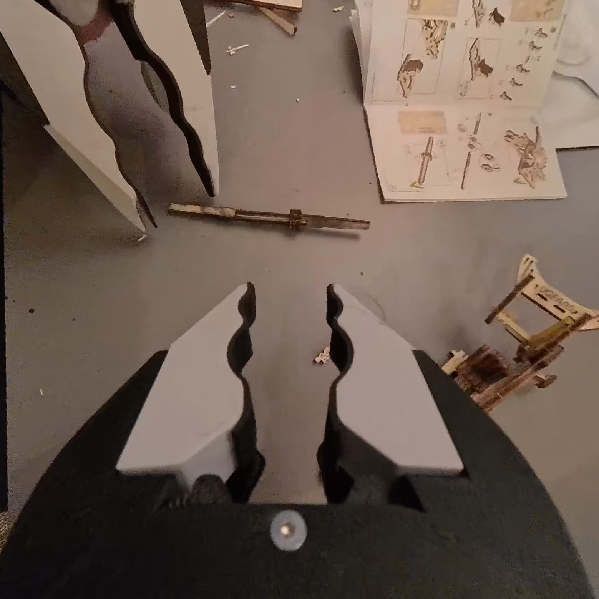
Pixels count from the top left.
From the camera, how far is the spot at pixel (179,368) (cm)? Somewhere near 8.3 cm.
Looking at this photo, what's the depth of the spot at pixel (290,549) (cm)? I'd say 4.6 cm.
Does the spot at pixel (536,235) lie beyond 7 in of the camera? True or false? True
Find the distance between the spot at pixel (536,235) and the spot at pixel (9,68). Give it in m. 0.336 m
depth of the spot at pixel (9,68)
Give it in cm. Estimated at 12.4 cm.
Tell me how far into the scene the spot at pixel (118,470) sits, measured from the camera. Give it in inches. Maybe 2.3 in.
